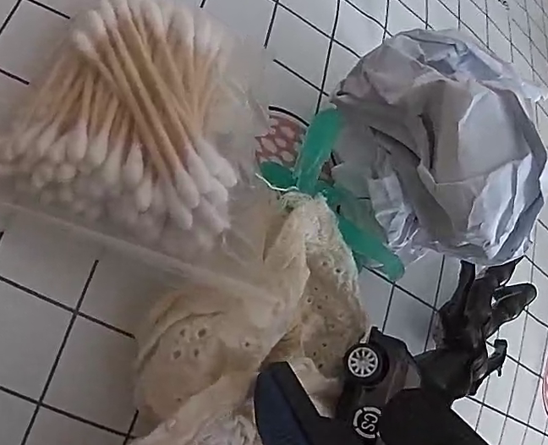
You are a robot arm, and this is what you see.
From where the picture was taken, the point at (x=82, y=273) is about 14.5 cm away.
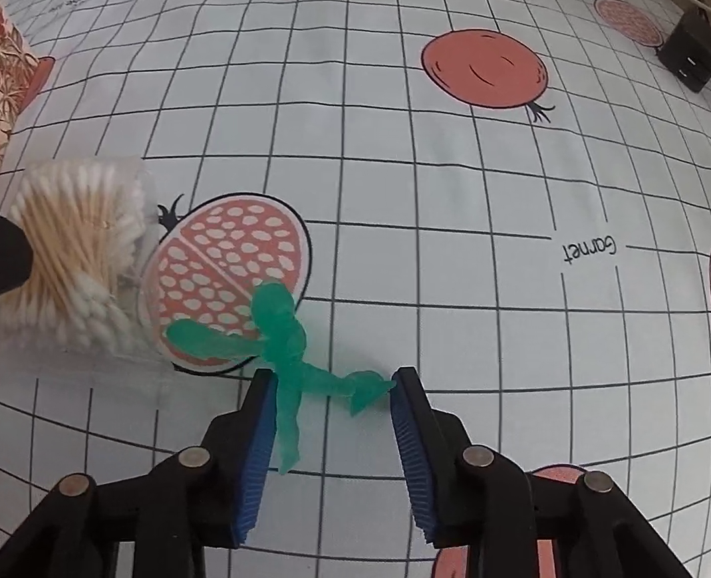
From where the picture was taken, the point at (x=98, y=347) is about 11.1 cm away.
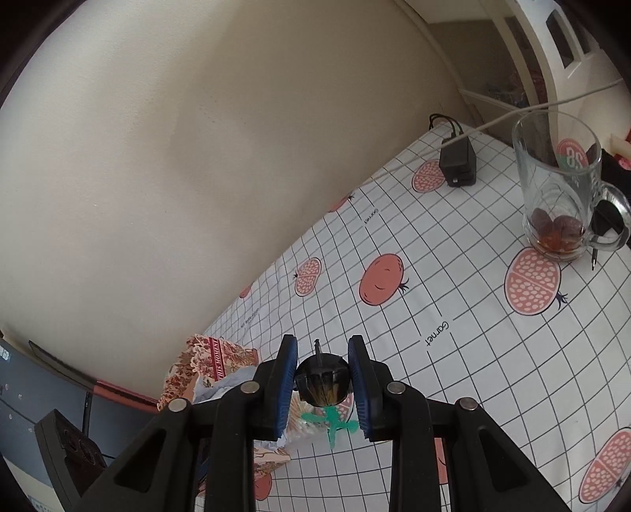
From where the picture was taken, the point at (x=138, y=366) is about 93.2 cm away.
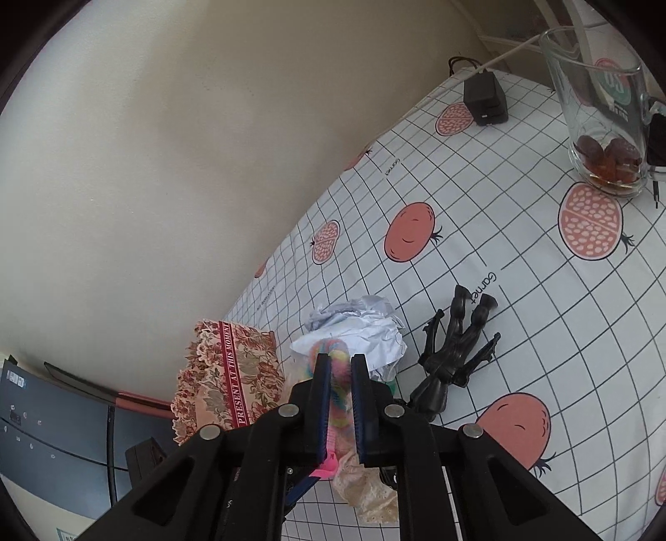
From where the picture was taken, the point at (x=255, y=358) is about 34.3 cm away.
